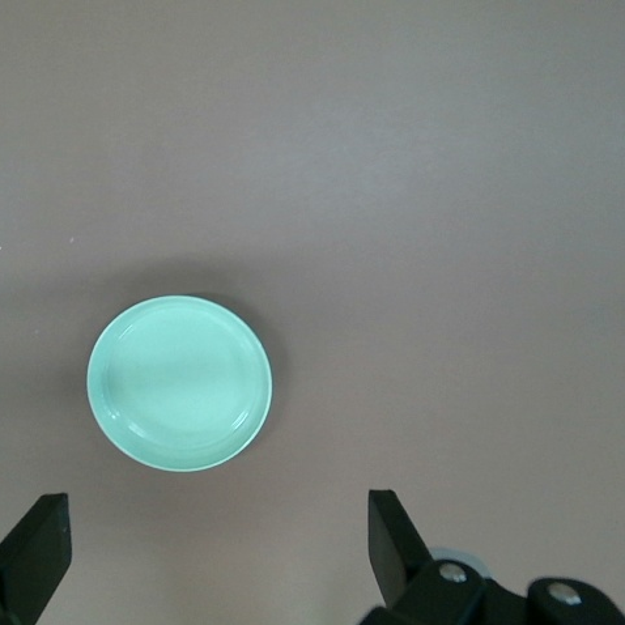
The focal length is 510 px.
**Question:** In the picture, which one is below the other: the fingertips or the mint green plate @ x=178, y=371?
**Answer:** the fingertips

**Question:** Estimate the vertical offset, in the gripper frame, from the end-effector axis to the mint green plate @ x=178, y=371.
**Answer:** 4.9 centimetres down

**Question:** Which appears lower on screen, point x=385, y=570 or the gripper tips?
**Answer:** point x=385, y=570

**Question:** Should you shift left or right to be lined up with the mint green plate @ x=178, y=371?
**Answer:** left

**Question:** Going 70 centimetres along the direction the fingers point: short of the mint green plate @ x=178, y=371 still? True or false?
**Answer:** false

